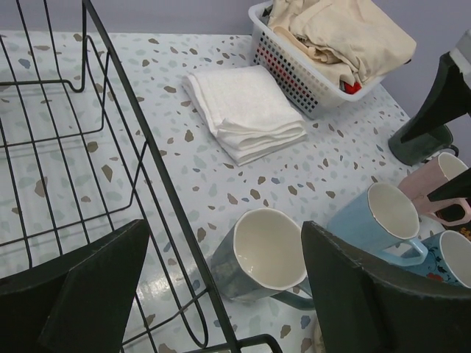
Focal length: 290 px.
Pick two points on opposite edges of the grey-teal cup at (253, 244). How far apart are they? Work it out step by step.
Physical size ≈ 7.8 cm
Edge pixels: (242, 215), (272, 295)
Size in the image = sqrt((272 - 242)^2 + (295 - 215)^2) = 85 px
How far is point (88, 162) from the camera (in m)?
0.372
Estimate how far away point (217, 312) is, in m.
0.189
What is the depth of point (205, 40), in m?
0.605
